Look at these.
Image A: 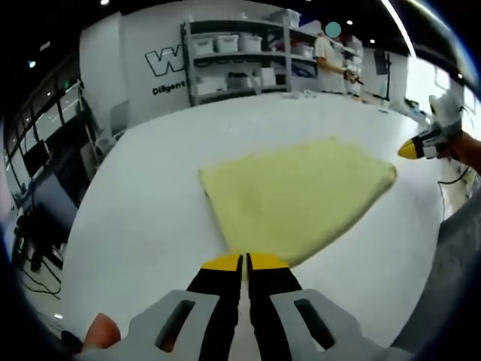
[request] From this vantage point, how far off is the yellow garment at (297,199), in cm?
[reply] 21.5 centimeters.
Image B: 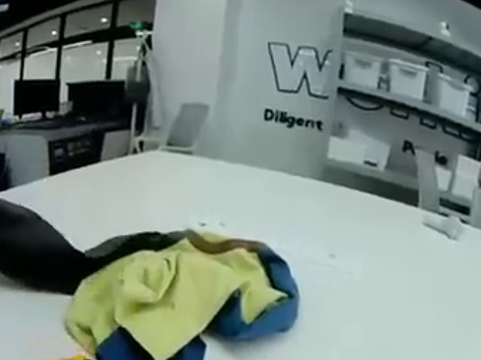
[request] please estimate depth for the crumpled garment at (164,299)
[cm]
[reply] 25.1 centimeters.
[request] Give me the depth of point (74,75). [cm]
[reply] 365.2 centimeters.
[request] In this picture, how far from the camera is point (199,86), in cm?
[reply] 251.9 centimeters.
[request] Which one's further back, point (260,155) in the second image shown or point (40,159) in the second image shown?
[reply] Point (260,155) in the second image shown.
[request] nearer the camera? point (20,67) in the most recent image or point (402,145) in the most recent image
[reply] Point (402,145) in the most recent image.
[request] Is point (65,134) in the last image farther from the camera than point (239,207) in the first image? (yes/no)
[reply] Yes.
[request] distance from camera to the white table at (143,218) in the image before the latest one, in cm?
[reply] 21.7 centimeters.
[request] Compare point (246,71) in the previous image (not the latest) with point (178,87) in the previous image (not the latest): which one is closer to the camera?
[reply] Point (178,87) in the previous image (not the latest).
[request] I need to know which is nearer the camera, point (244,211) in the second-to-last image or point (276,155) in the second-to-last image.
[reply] Point (244,211) in the second-to-last image.
